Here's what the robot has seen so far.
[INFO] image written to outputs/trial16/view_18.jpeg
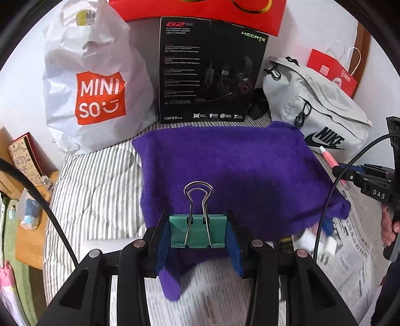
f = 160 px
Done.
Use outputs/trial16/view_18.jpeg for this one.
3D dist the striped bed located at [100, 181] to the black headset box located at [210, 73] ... 0.284 meters
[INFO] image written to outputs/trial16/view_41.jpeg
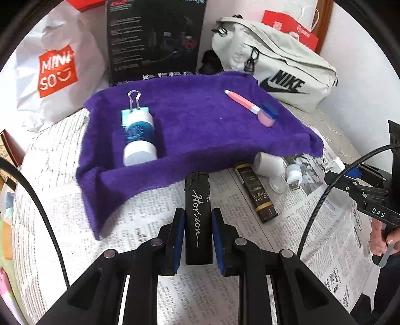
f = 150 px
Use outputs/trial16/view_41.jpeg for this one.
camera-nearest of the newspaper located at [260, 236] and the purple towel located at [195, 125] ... the newspaper
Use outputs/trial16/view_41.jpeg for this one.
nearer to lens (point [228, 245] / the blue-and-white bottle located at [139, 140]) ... point [228, 245]
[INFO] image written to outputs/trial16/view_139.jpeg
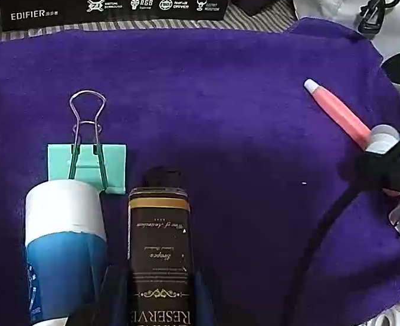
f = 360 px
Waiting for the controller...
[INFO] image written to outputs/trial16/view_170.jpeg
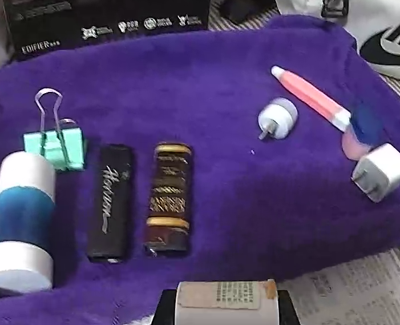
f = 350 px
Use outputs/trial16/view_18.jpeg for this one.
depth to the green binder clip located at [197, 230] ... 0.102 meters
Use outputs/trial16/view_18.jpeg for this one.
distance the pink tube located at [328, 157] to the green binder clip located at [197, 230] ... 0.236 meters
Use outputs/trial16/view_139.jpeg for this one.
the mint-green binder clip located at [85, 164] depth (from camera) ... 0.180 meters
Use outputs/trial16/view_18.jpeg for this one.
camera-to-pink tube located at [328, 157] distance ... 0.187 meters
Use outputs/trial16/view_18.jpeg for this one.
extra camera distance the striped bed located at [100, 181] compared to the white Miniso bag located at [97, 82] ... 0.060 meters
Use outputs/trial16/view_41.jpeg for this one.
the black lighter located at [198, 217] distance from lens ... 0.116 meters
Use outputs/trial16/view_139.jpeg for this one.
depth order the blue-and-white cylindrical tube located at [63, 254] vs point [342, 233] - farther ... point [342, 233]
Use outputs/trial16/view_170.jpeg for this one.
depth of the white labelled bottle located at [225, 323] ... 0.094 meters
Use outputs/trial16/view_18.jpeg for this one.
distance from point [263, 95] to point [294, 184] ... 0.277 meters
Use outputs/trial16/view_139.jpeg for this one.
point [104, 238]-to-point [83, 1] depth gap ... 0.121 meters
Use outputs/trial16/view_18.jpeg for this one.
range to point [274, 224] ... 0.196 meters
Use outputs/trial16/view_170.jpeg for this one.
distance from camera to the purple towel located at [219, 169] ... 0.229 meters
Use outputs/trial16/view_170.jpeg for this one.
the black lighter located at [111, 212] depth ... 0.191 meters
